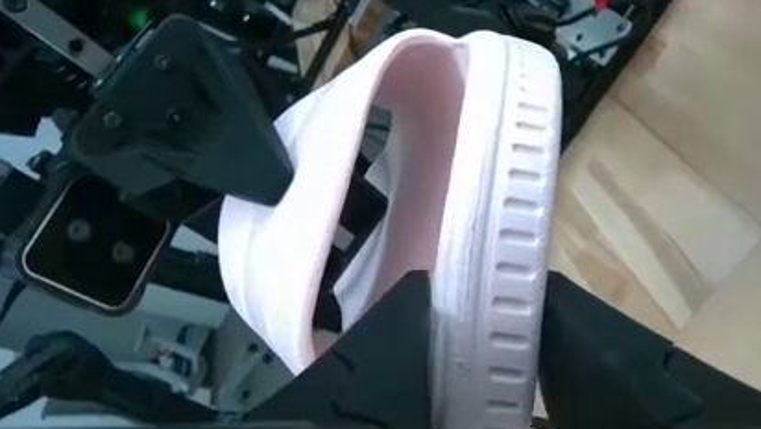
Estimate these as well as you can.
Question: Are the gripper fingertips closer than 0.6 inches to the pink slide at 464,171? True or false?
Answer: False

